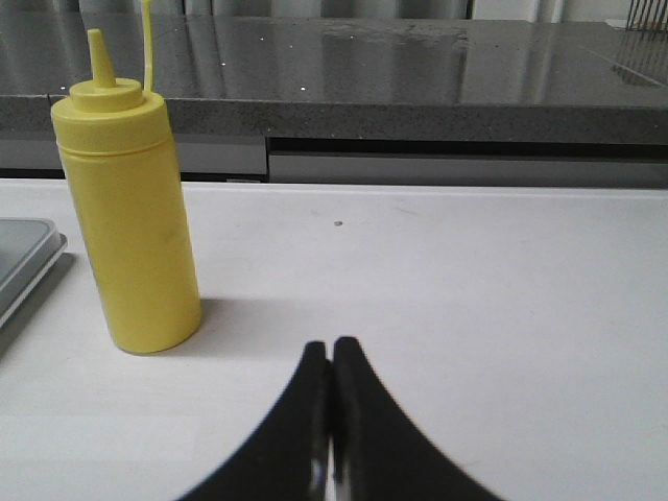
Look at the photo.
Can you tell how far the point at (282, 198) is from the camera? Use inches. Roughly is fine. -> 22 in.
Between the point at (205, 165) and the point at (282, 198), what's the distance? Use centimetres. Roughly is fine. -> 10 cm.
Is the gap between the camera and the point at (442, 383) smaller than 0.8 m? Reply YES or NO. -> YES.
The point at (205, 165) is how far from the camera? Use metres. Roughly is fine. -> 0.59 m.
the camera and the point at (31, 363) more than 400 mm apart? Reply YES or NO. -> NO.
